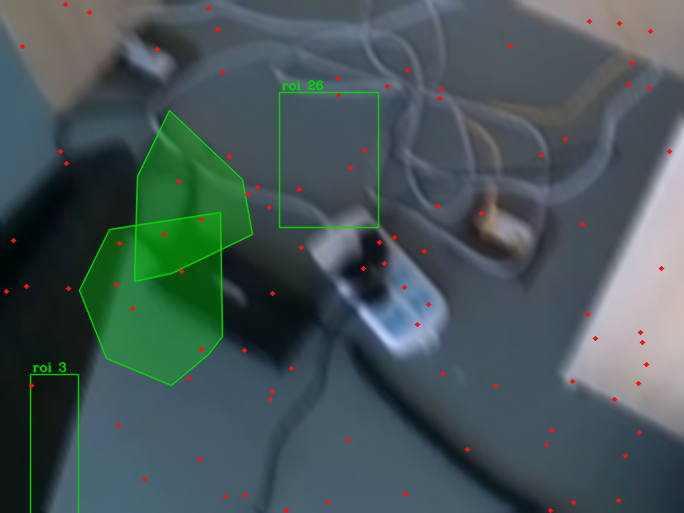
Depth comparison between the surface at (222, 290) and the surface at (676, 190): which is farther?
The surface at (222, 290)

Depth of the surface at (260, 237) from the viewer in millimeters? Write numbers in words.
One thousand one hundred six millimetres

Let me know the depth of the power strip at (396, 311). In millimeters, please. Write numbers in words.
One thousand forty-six millimetres

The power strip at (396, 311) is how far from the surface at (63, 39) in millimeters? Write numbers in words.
Four hundred eighty-four millimetres

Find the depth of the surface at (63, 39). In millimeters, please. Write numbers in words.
One thousand one hundred twenty-eight millimetres

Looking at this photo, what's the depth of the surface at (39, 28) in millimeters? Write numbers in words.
One thousand eighty-eight millimetres

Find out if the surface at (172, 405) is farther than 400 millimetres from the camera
Yes

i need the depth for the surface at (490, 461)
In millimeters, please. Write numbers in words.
Nine hundred ninety-two millimetres

